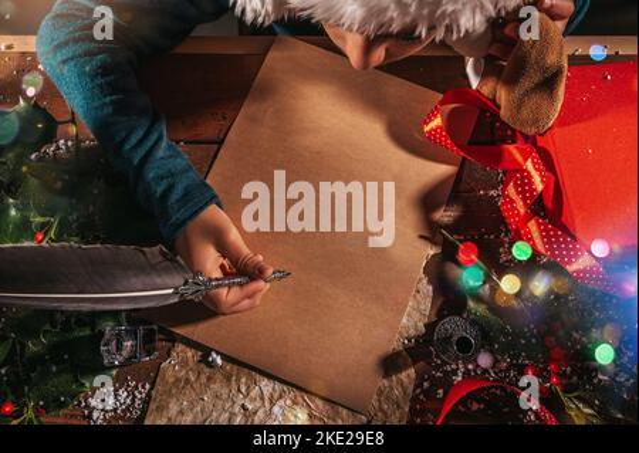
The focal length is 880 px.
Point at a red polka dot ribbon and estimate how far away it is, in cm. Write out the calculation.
Position in the image: (519, 190)
Edges: (445, 94), (607, 291)
Apparent size = sqrt((607 - 445)^2 + (291 - 94)^2) = 255 px
True size ≈ 23.5 cm
Depth = focal length * true size / apparent size = 880 * 23.5 / 255 = 81.1 cm
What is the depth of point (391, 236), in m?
0.818
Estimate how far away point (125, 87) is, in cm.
80.6
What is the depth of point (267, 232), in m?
0.816
